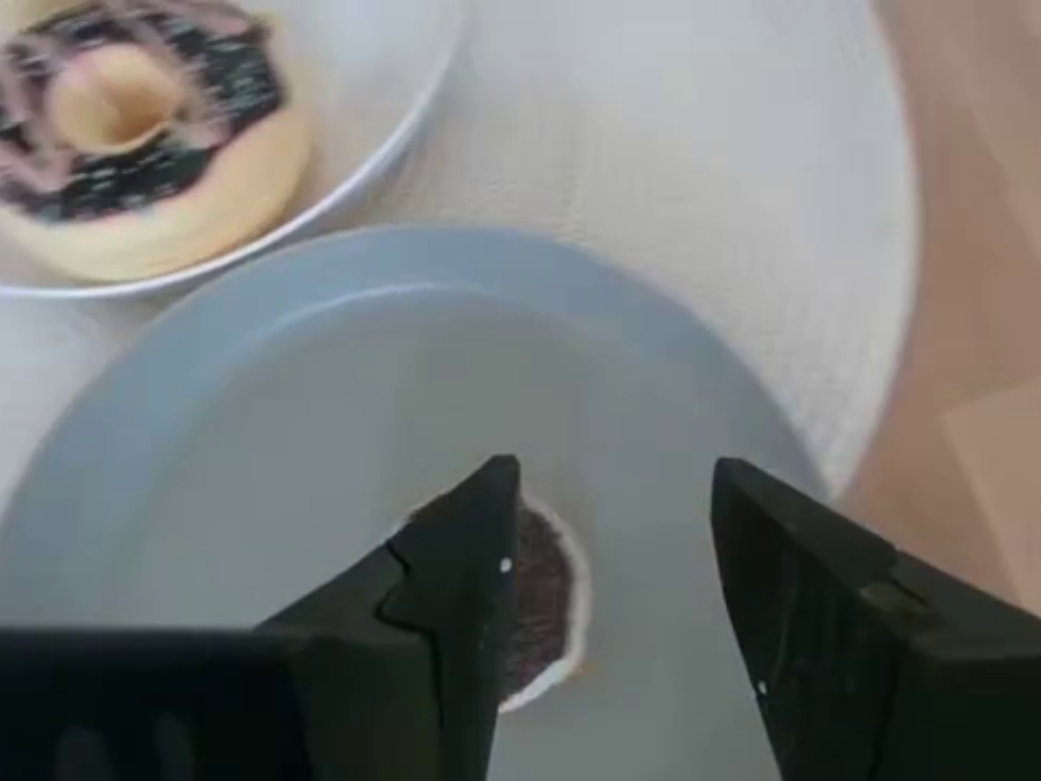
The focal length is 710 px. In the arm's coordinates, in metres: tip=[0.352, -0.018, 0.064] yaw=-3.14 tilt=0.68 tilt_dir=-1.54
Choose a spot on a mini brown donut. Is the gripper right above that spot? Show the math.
Mini brown donut: pixel (543, 602)
Going straight down, the gripper lands at: (600, 548)
Gap right in the picture ≈ -0.014 m
Gap up in the picture ≈ -0.013 m
Picture right, in the arm's axes = (cos(yaw), sin(yaw)) = (cos(-3.14), sin(-3.14)) = (-1.000, -0.002)
Picture up, in the arm's axes = (-sin(yaw), cos(yaw)) = (0.002, -1.000)
Move = gap right × picture right + gap up × picture up = -0.014 × (-1.000, -0.002) + (-0.013) × (0.002, -1.000) = (0.014, 0.013) m
Target = tip + move = (0.352, -0.018) + (0.014, 0.013) = (0.366, -0.005) m
Distance to move = √(0.014² + 0.013²) = 0.019 m
Lined up (within 0.02 m)? 0.019 < 0.02, so yes
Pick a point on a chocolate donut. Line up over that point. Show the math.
Chocolate donut: pixel (116, 120)
Going straight down, the gripper lands at: (600, 548)
Gap right in the picture ≈ -0.121 m
Gap up in the picture ≈ 0.101 m
Picture right, in the arm's axes = (cos(yaw), sin(yaw)) = (cos(-3.14), sin(-3.14)) = (-1.000, -0.002)
Picture up, in the arm's axes = (-sin(yaw), cos(yaw)) = (0.002, -1.000)
Move = gap right × picture right + gap up × picture up = -0.121 × (-1.000, -0.002) + 0.101 × (0.002, -1.000) = (0.121, -0.101) m
Target = tip + move = (0.352, -0.018) + (0.121, -0.101) = (0.473, -0.119) m
Distance to move = √(0.121² + (-0.101)²) = 0.158 m
Already lined up (within 0.02 m)? 0.158 ≥ 0.02, so no
